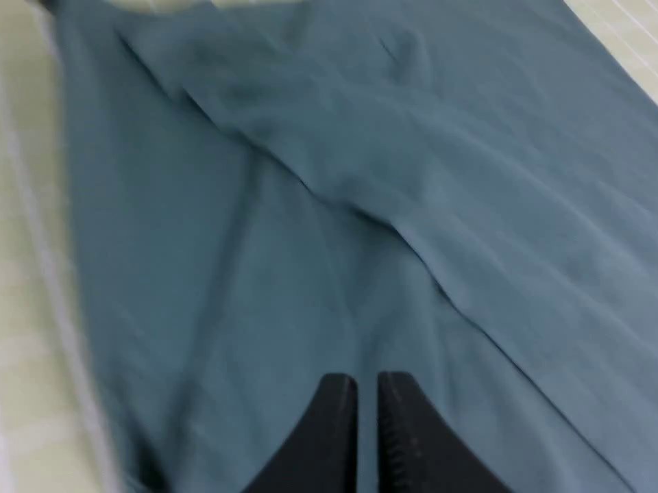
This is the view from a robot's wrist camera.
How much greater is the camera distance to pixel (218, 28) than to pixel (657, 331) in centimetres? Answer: Approximately 9.7 cm
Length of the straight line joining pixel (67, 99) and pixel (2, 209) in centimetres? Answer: Approximately 9.8 cm
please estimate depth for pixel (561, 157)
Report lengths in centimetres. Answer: Approximately 47.7 cm
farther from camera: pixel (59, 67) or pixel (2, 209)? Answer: Pixel (59, 67)
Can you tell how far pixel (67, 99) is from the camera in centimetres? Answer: Approximately 42.2 cm
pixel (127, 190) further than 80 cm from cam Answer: No
